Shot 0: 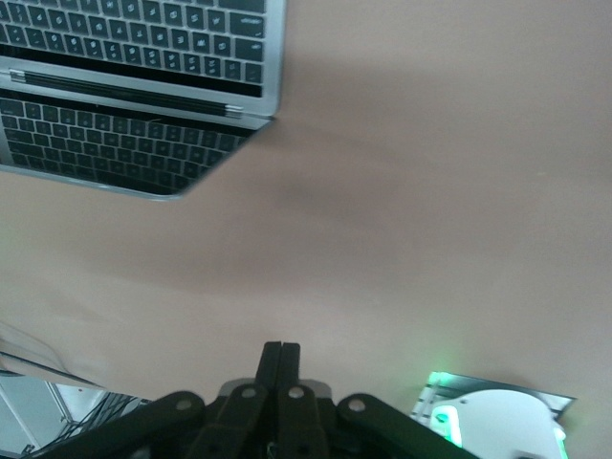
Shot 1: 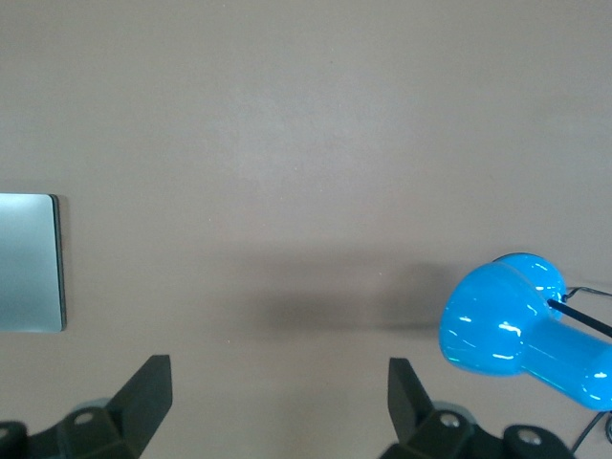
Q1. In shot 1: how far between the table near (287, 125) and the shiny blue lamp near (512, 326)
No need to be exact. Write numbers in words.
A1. Thirty-eight centimetres.

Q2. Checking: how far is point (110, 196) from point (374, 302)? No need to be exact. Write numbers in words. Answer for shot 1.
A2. Forty-three centimetres.

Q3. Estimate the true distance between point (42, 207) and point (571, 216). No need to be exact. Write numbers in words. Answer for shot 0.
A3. Sixty-one centimetres.

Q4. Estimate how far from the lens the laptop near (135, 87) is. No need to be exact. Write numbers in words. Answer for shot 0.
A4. Thirty-five centimetres.

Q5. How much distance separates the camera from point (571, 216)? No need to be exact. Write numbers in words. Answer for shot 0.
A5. Thirty-six centimetres.

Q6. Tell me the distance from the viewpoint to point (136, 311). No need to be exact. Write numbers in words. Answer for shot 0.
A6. Fifty-five centimetres.

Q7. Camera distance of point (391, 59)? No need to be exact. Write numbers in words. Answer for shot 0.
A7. Thirty-one centimetres.

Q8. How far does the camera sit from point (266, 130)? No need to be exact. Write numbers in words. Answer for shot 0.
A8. Thirty-six centimetres.

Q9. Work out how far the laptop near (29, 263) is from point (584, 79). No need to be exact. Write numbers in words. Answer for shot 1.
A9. Eighty-six centimetres.

